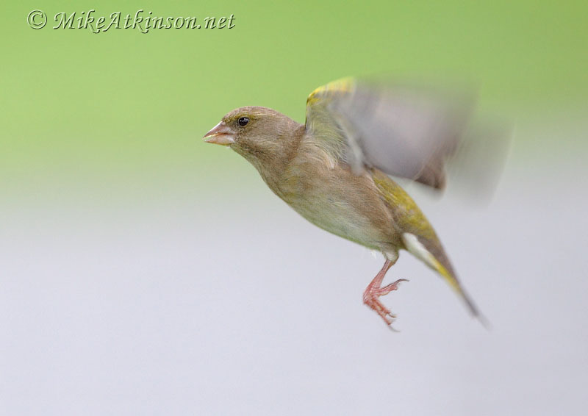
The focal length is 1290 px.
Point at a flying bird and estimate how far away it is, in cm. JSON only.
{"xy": [359, 166], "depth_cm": 55.4}
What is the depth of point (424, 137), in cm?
51.0
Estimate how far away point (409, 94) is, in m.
0.502
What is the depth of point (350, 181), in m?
0.561
